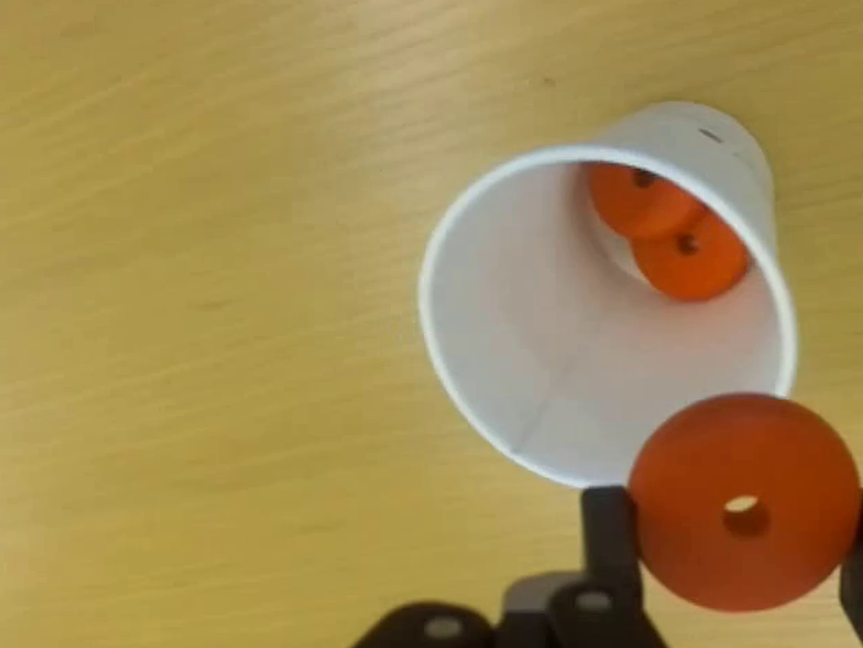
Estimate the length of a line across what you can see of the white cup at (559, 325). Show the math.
Actual size ≈ 8.9 cm
Opposite edges: (436, 372), (776, 243)
Apparent size = √((776 - 436)² + (372 - 243)²) = 364 px
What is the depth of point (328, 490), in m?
0.432
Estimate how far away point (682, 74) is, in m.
0.307
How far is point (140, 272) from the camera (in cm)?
40.3
